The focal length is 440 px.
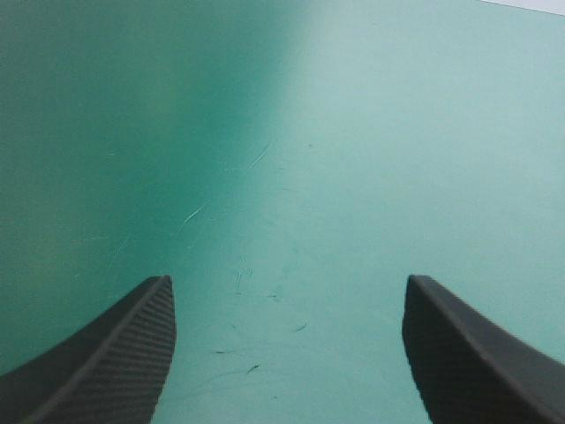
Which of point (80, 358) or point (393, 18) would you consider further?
point (393, 18)

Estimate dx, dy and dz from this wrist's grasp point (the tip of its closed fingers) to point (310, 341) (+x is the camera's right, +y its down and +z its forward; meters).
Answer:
(0.014, 0.048, 0.111)

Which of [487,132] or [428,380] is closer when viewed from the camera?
[428,380]

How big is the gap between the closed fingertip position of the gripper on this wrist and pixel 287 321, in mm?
124

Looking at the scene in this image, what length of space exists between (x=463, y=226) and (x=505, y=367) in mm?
244

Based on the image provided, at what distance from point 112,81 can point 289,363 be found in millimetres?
290

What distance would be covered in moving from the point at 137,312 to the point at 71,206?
0.214m

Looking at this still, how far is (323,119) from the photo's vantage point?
14.83 inches

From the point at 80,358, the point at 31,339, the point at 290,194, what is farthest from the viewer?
the point at 290,194

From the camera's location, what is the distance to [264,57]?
0.444 m

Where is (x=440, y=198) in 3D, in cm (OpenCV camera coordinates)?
(11.6, 0.5, 32.1)

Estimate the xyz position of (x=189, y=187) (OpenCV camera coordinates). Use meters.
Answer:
(-0.064, -0.003, 0.304)

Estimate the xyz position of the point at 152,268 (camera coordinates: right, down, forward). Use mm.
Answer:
(-76, 45, 256)

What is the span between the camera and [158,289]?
10.8cm

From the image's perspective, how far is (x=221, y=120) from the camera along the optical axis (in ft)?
1.189

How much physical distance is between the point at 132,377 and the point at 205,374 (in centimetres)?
13.3

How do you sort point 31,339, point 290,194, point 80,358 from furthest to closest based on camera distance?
1. point 290,194
2. point 31,339
3. point 80,358

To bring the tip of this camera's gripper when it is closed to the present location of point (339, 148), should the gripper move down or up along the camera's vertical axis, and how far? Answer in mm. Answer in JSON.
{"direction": "up", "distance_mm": 66}

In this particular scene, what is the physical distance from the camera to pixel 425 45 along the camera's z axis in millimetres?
497

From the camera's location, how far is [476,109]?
1.348 feet

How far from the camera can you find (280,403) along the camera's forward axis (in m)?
0.210

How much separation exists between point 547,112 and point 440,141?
13.2 cm

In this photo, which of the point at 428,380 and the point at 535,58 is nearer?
the point at 428,380

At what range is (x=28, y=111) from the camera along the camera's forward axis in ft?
1.136

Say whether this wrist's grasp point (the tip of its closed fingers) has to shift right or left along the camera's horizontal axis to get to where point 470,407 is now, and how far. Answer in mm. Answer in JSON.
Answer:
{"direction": "right", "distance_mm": 35}

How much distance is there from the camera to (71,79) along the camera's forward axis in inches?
15.09

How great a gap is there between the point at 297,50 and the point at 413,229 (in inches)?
9.88
